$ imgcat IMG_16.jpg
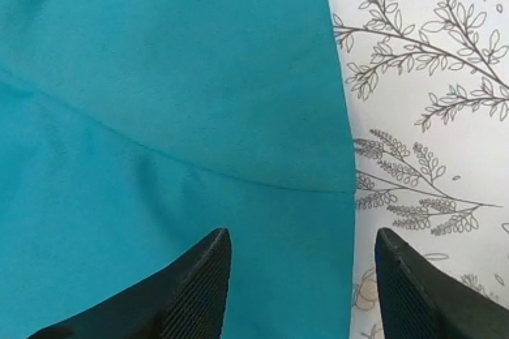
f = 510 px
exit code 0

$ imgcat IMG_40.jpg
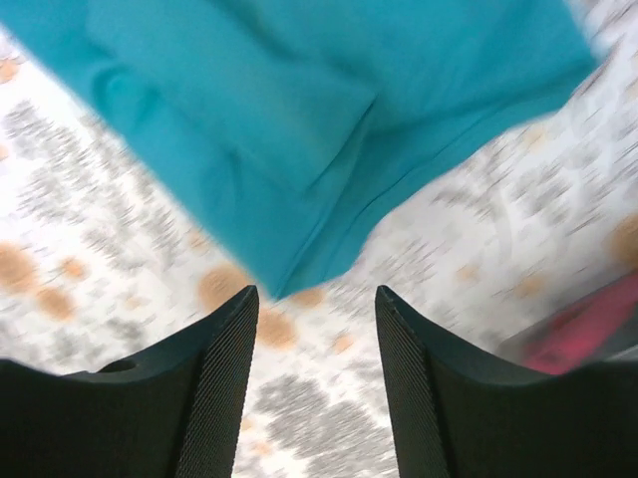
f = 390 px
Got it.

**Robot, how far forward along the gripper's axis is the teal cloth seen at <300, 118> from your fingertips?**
10.4 cm.

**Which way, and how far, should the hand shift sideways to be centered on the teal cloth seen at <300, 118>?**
0.9 cm left.

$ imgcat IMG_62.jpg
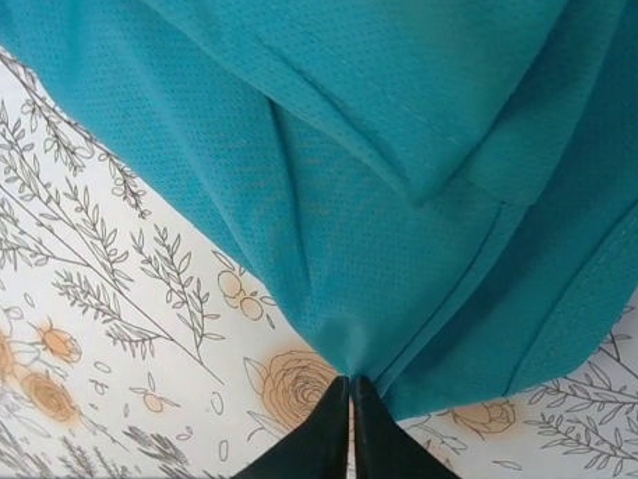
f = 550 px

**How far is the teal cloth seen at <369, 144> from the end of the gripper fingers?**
6.5 cm.

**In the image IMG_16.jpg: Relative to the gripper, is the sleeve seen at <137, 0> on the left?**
Yes.

